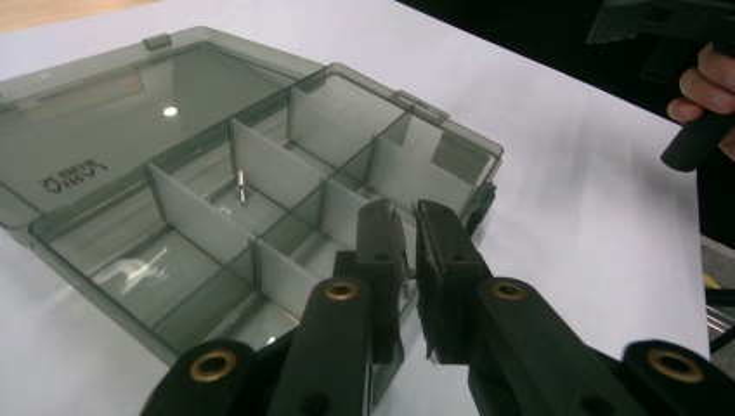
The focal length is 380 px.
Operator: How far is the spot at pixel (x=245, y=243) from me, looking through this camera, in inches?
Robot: 6.1 in
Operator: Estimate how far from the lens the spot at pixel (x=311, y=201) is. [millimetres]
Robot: 180 mm
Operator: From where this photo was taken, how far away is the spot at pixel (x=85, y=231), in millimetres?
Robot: 179 mm
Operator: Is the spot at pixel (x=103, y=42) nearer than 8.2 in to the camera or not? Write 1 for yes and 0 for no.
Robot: 0
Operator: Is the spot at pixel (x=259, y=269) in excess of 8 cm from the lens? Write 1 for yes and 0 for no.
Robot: 1
